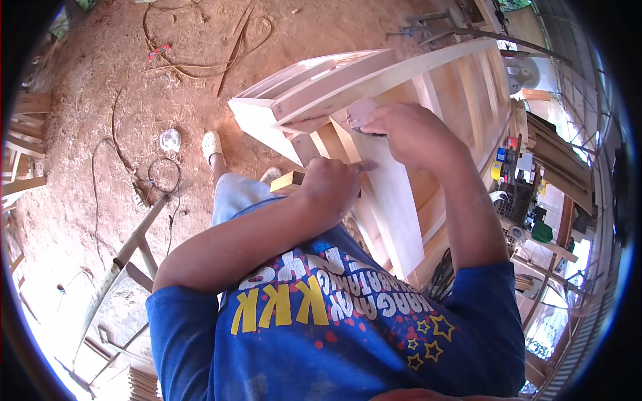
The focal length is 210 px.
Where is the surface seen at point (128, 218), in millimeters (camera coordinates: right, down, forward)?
(-1187, 155, 883)

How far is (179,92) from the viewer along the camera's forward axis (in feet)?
2.985

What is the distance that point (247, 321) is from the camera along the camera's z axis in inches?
6.41

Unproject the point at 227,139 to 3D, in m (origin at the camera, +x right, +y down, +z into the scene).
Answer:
(-0.528, -0.328, 1.119)

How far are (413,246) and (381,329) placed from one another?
42.3 cm

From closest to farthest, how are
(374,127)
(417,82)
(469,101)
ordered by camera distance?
1. (374,127)
2. (417,82)
3. (469,101)

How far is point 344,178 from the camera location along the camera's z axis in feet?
0.960

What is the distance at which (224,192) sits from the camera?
54.3cm

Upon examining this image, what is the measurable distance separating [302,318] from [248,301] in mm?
63

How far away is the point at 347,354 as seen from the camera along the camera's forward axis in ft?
0.433

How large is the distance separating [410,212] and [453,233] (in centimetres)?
22.6

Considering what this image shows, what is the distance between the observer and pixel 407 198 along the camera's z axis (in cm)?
45.1

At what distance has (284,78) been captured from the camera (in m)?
0.969

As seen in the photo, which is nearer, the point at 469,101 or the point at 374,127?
the point at 374,127

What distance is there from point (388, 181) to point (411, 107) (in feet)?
0.653

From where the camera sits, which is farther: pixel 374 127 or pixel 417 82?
pixel 417 82

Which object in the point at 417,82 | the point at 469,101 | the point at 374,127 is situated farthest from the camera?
the point at 469,101

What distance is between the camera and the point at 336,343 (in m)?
0.143

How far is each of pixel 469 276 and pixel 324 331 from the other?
226 millimetres

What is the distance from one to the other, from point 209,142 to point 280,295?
3.544ft

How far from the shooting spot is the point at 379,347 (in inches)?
5.29

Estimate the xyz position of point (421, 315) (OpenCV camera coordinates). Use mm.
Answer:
(106, 123, 162)
